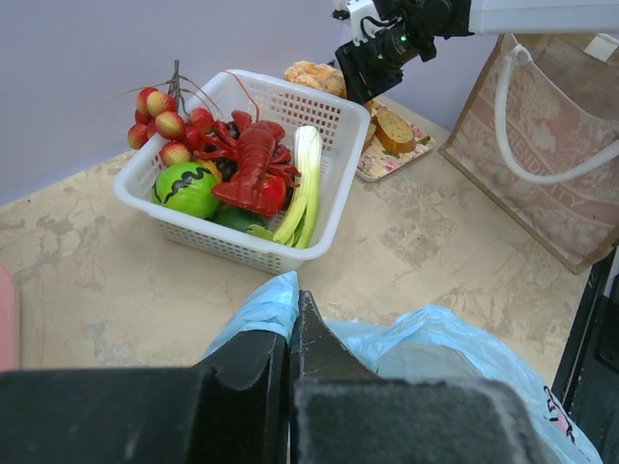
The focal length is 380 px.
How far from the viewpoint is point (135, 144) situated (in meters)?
0.532

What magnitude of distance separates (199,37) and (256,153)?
0.282 m

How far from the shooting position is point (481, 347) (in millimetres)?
280

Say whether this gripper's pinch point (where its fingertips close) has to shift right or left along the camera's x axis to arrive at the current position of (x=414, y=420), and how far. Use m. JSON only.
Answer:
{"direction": "right", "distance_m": 0.017}

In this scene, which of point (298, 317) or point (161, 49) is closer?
point (298, 317)

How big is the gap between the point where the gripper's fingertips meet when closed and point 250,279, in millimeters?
362

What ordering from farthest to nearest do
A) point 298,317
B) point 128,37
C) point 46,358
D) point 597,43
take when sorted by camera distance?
point 597,43 → point 128,37 → point 46,358 → point 298,317

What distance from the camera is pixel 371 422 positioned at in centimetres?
3.1

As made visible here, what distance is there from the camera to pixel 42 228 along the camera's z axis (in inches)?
19.54

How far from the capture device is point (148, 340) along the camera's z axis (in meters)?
0.426

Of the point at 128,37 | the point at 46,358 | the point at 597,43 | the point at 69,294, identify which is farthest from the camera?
the point at 597,43

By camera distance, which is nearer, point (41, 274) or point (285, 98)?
point (41, 274)

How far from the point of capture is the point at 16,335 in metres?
0.387

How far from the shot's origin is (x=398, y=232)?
604 millimetres

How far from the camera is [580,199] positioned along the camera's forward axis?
550 millimetres

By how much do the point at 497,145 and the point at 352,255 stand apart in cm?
34.1

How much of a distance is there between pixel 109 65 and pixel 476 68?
0.670 meters

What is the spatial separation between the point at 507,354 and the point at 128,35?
1.961ft

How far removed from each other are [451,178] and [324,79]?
30.5 centimetres

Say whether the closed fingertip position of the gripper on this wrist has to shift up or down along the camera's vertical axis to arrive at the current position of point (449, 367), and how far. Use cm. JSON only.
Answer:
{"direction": "down", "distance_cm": 7.3}

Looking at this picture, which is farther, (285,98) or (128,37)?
(285,98)

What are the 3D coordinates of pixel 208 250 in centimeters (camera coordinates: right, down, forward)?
(-14.3, 2.1, 50.3)

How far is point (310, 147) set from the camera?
612mm

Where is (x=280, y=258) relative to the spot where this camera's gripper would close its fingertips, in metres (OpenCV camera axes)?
(-0.034, 0.004, 0.303)

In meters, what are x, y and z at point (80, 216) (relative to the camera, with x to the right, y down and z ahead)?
(-0.327, -0.027, 0.520)

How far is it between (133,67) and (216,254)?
0.308m

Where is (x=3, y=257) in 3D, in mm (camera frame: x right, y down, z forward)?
(-386, 28, 461)
